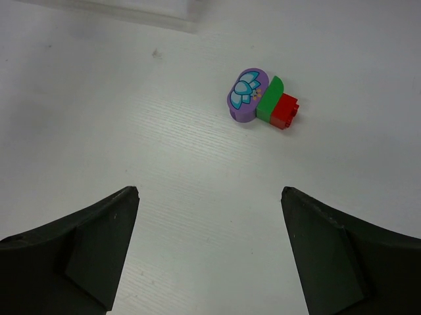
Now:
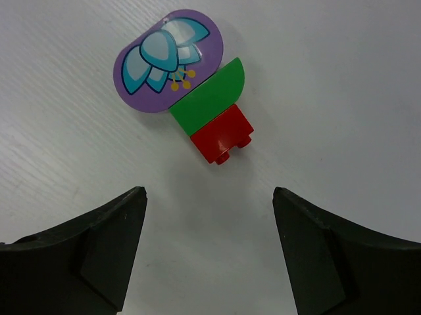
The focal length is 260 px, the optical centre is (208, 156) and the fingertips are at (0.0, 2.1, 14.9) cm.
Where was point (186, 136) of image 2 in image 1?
[268, 125]
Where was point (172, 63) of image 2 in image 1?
[249, 90]
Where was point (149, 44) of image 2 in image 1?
[237, 88]
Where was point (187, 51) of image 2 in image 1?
[253, 83]
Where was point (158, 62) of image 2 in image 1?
[244, 92]
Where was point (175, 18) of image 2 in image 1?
[243, 74]
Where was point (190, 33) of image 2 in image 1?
[251, 76]
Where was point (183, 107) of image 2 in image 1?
[262, 103]
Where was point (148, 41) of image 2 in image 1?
[236, 87]
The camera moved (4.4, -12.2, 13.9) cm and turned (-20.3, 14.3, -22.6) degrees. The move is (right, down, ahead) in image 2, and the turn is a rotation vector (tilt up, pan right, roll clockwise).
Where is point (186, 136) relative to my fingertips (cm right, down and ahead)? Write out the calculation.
Match in image 1: (268, 125)
Lens distortion: small
Corrected for the turn = (268, 125) rotated by (20.3, -14.3, 22.6) degrees = (232, 43)
Disparity in y = 43 - 136 = -93 px
Pixels from centre = 43 - 156 = -113 px
Depth = (focal length * move down - pixels from centre * move ahead) / disparity = (260 * (-12.2) - (-113) * 13.9) / (-93) = (-3172 - (-1570.7)) / (-93) = -1601.3 / (-93) = 17.2 cm
Right of the camera = (x - centre x) * depth / focal length = (186 - 208) * 17.2 / 260 = -1.5 cm
Down from the camera = (y - centre y) * depth / focal length = (136 - 156) * 17.2 / 260 = -1.3 cm
From the fingertips = (right, down, depth) - fingertips = (-1.5, -1.3, 17.2) - (0.0, 2.1, 14.9) = (-1.5, -3.4, 2.3) cm
Is that point where the fingertips would close? no
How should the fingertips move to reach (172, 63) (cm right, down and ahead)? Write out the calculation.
Match in image 1: (249, 90)
Lens distortion: small
Corrected for the turn = (249, 90) rotated by (20.3, -14.3, 22.6) degrees = (231, -6)
Disparity in y = -6 - 63 = -69 px
Pixels from centre = -6 - 156 = -162 px
Depth = (focal length * move down - pixels from centre * move ahead) / disparity = (260 * (-12.2) - (-162) * 13.9) / (-69) = (-3172 - (-2251.8)) / (-69) = -920.2 / (-69) = 13.3 cm
Right of the camera = (x - centre x) * depth / focal length = (172 - 208) * 13.3 / 260 = -1.8 cm
Down from the camera = (y - centre y) * depth / focal length = (63 - 156) * 13.3 / 260 = -4.8 cm
From the fingertips = (right, down, depth) - fingertips = (-1.8, -4.8, 13.3) - (0.0, 2.1, 14.9) = (-1.8, -6.9, -1.6) cm
Is that point where the fingertips would close? no
